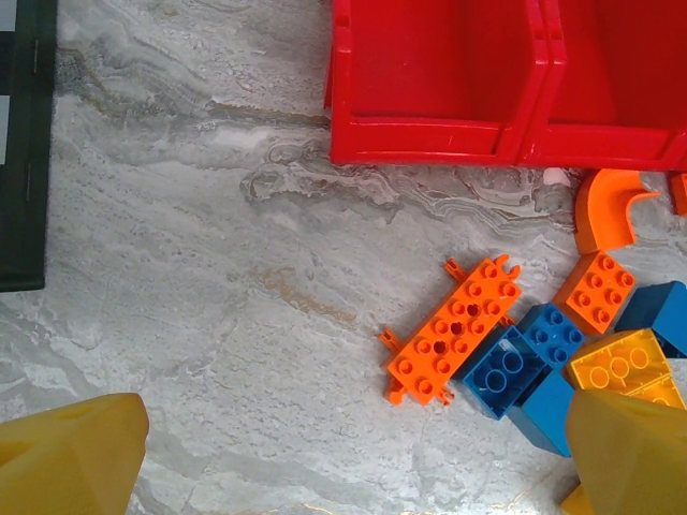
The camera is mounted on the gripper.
[request] how far till the fingertips are even with the orange brick at 597,287
Give it in centimetres.
[reply] 17.0
[request] State the lateral offset of the orange brick at 597,287 with respect to the gripper tips. Give it in centimetres. Count right as positive.
[reply] +15.8
